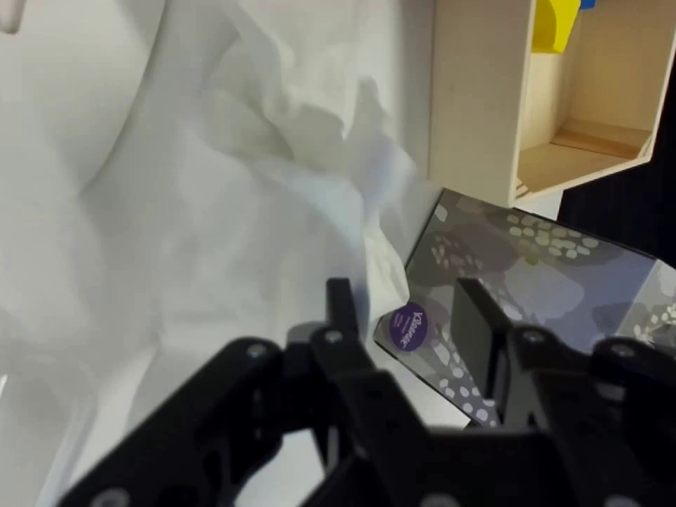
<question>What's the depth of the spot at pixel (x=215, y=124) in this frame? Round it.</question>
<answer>About 23 cm</answer>
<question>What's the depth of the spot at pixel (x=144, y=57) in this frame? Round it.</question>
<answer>About 21 cm</answer>
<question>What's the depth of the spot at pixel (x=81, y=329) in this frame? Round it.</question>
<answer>About 23 cm</answer>
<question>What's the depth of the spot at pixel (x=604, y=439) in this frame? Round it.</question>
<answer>About 9 cm</answer>
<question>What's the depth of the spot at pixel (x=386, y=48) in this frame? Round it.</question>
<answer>About 27 cm</answer>
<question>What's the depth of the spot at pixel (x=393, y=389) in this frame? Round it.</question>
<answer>About 10 cm</answer>
